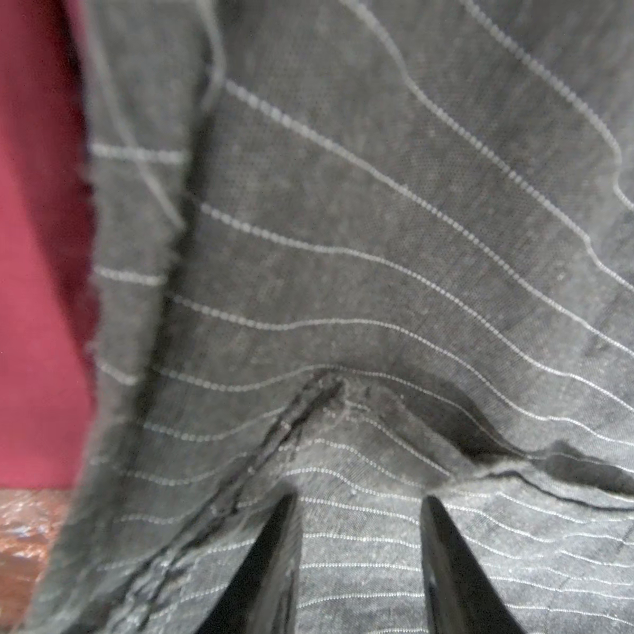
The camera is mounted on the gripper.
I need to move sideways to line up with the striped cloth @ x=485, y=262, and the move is 1 inch to the right.
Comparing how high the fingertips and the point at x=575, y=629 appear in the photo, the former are higher.
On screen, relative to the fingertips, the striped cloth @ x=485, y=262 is higher.
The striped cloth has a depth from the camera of 3 inches.
